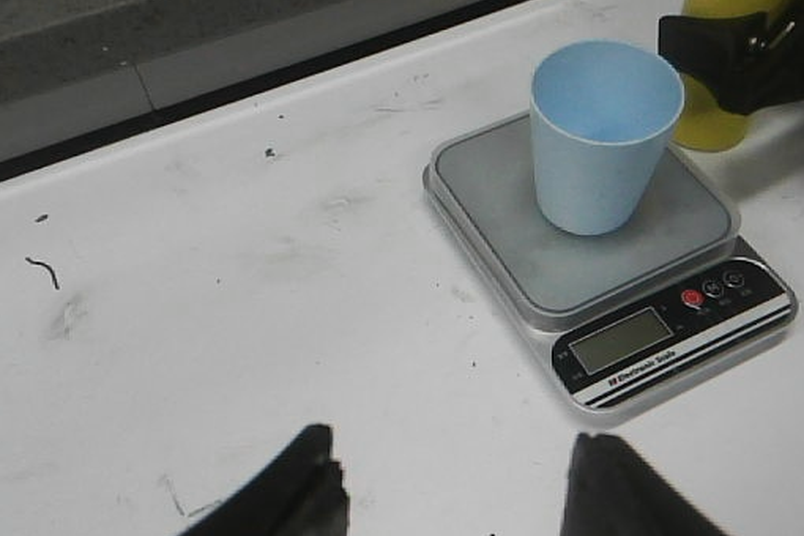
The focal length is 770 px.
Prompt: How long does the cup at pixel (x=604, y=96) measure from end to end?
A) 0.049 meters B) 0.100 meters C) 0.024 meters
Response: B

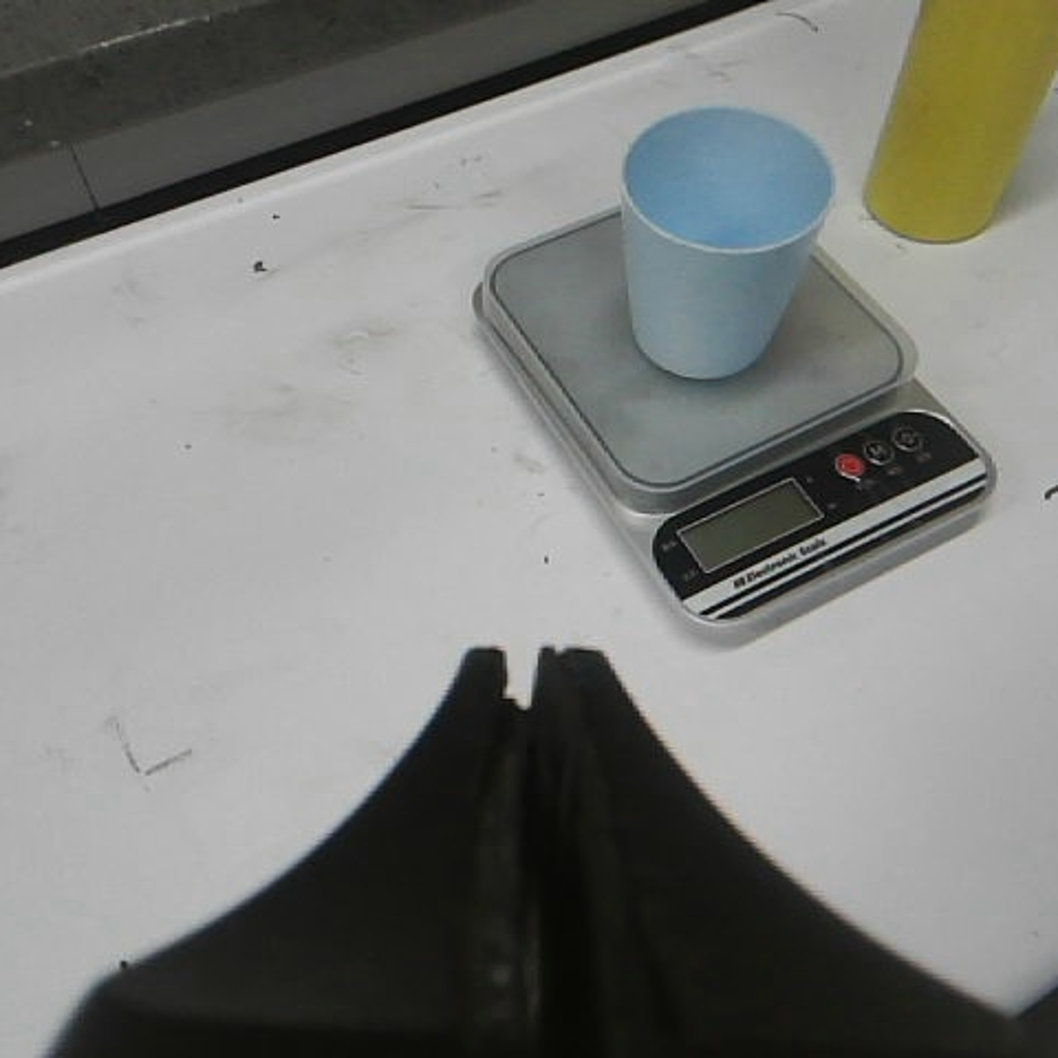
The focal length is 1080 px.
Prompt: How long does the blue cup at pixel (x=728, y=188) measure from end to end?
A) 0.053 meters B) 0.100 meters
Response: B

